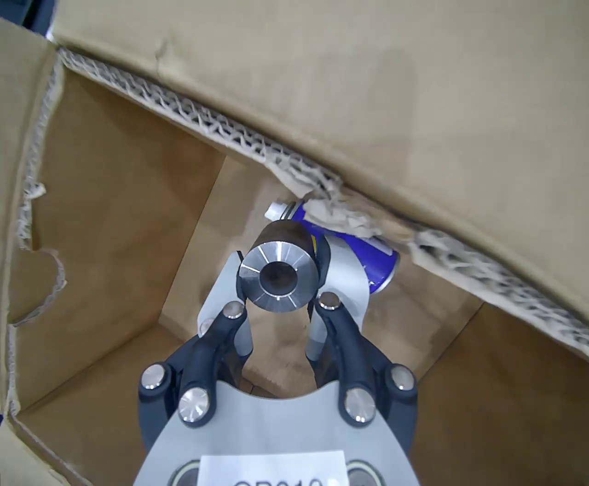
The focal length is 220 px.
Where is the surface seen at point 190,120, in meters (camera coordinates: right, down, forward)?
(-0.032, -0.039, 0.071)

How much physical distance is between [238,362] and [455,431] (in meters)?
0.20

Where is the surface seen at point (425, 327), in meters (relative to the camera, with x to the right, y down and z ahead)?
(0.134, 0.087, 0.215)

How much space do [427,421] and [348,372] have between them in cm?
20.5

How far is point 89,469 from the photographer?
133 mm

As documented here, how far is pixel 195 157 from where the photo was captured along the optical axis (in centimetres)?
18.3

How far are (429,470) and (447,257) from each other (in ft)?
0.68

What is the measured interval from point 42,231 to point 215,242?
0.479 ft

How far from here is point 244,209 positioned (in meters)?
0.23

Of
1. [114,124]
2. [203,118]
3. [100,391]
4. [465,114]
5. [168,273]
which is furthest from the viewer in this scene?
[168,273]

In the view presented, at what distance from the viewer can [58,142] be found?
9.2cm

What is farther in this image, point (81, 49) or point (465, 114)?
point (81, 49)

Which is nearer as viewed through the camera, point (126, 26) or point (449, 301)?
point (126, 26)

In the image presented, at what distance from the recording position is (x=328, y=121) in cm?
5.6

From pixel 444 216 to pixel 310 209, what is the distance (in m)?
0.04

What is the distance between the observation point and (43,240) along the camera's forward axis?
0.353ft

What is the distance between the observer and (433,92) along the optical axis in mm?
48

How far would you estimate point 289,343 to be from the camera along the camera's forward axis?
0.24m

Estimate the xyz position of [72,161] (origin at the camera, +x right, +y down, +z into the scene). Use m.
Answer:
(-0.104, -0.038, 0.102)

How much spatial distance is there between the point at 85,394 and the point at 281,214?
0.727 feet

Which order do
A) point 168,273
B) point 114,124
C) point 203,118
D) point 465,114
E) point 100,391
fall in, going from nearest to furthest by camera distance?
point 465,114
point 203,118
point 114,124
point 100,391
point 168,273

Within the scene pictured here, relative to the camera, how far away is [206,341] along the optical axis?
0.07 metres

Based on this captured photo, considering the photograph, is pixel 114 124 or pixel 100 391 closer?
pixel 114 124
